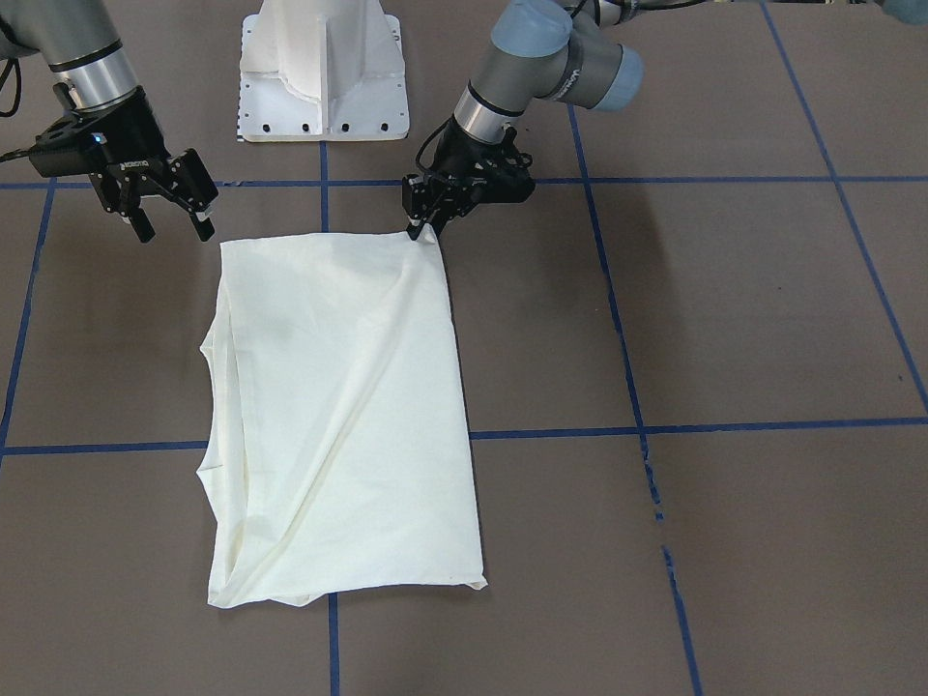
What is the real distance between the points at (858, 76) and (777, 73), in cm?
14.7
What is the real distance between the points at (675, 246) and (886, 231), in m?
0.34
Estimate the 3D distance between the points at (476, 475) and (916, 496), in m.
0.56
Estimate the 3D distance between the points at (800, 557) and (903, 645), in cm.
13.4
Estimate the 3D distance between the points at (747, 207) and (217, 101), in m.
0.84
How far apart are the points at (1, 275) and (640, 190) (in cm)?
93.4
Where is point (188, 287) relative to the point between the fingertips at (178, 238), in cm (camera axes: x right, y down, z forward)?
-2.1, 4.7, 12.0
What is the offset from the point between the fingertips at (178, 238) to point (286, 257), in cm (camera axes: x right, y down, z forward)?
11.3, 0.5, 12.4
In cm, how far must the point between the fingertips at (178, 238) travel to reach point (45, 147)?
18.7
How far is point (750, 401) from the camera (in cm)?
88.5
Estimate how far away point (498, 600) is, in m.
0.76
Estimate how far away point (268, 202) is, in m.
0.98
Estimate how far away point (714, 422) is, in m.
0.87
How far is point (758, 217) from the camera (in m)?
1.02
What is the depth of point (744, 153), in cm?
106.6
